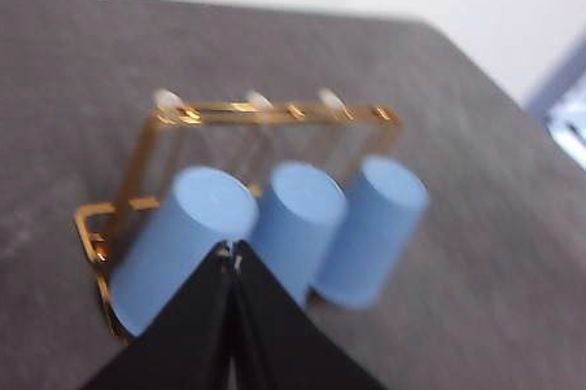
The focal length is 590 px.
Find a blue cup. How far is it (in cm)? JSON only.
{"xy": [209, 207], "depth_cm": 37.3}
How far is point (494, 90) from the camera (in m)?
1.045
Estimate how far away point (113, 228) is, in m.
0.448
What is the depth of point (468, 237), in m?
0.701
